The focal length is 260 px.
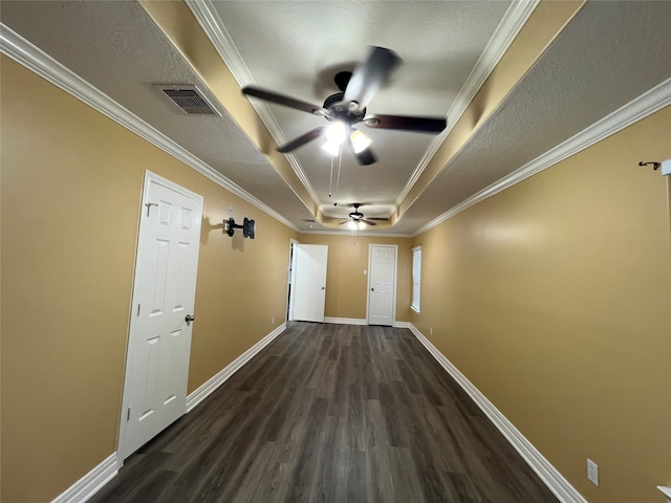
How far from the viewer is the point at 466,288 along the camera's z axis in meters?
3.31

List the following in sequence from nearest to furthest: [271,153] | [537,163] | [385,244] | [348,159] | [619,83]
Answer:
[619,83]
[537,163]
[271,153]
[348,159]
[385,244]

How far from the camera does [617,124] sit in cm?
140

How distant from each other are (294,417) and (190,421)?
0.94 metres

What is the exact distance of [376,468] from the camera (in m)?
1.86

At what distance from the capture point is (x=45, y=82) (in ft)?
4.12

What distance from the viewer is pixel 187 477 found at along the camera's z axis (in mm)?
1722

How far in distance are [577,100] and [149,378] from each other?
3303 millimetres

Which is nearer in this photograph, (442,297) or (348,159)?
(348,159)

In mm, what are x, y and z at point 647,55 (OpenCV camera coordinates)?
(1246, -785, 1020)

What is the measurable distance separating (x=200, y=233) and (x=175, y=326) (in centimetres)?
90

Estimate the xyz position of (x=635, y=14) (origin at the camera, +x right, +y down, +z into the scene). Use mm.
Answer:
(1013, -801, 861)

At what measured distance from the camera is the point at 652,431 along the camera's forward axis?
121 cm

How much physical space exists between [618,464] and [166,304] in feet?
10.1

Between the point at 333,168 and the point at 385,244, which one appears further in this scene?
the point at 385,244

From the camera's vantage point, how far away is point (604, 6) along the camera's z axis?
85 centimetres

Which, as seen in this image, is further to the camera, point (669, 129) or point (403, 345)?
point (403, 345)

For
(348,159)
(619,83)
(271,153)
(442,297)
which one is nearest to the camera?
(619,83)

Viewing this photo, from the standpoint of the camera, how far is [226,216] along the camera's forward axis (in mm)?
3018

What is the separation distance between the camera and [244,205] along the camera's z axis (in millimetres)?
3484

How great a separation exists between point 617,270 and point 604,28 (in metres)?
1.18

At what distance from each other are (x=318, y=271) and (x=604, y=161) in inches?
214

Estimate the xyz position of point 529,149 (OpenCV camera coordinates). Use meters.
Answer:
(1.41, -0.74, 1.84)
